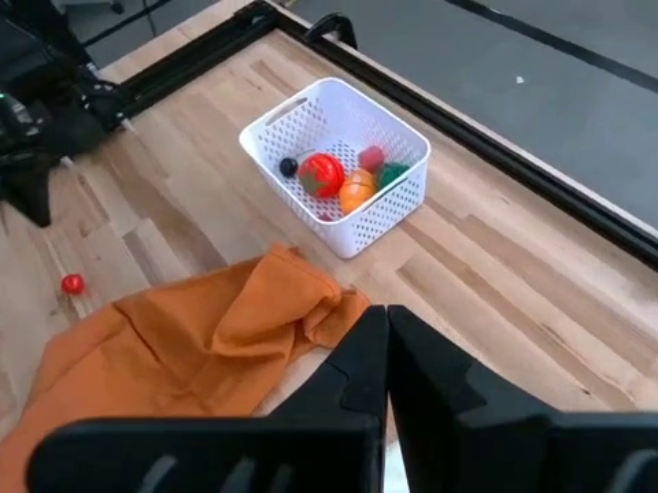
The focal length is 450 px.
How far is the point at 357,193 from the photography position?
50.5 centimetres

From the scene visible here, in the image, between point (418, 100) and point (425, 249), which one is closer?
point (425, 249)

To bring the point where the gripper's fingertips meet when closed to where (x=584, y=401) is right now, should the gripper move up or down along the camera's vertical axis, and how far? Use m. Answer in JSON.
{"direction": "down", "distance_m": 0.117}

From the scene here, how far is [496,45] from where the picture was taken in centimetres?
195.4

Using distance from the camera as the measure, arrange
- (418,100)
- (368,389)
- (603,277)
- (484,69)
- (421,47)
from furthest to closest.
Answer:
(421,47)
(484,69)
(418,100)
(603,277)
(368,389)

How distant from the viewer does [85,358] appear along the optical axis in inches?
18.64

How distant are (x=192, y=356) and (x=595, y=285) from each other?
0.407 metres

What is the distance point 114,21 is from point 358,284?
9.957 feet

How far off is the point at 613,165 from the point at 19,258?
1684 mm

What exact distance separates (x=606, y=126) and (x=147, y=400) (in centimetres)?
176.5

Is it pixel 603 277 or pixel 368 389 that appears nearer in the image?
pixel 368 389

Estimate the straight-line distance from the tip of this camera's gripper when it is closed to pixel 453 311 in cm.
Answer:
35.8

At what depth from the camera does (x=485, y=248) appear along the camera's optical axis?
0.475m

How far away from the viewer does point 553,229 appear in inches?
18.49

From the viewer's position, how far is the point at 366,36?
218.3 centimetres

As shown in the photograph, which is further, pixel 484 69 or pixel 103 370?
pixel 484 69

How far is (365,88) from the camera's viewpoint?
65.7 centimetres

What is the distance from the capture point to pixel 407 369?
0.260 ft

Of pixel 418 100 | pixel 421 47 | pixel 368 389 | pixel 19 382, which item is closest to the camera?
pixel 368 389

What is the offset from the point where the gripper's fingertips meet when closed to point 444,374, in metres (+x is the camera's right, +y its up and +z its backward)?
(0.002, -0.001, 0.039)

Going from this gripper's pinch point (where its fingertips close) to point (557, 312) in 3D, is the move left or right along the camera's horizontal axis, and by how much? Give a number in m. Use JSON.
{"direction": "right", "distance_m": 0.206}

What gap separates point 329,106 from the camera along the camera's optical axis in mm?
571

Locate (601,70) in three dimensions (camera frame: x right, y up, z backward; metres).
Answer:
(1.106, 0.716, -1.752)

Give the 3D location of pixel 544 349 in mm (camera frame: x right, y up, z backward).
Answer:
(202, -97, -407)

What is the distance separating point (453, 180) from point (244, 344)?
30.6 cm

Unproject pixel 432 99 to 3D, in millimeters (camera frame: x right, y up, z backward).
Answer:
(140, 199, -597)

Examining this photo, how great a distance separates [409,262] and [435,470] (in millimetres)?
427
